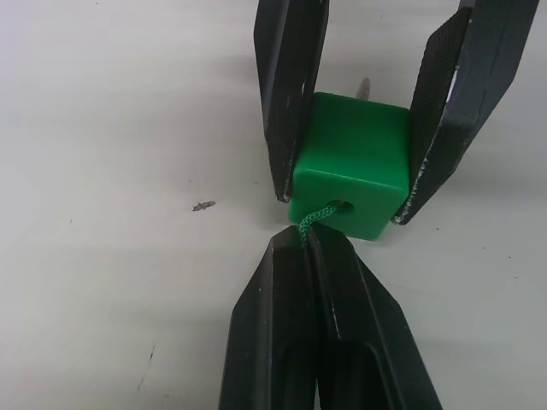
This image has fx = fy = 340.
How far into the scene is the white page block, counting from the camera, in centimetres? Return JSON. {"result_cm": null}
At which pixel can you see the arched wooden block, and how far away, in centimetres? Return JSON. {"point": null, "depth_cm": null}
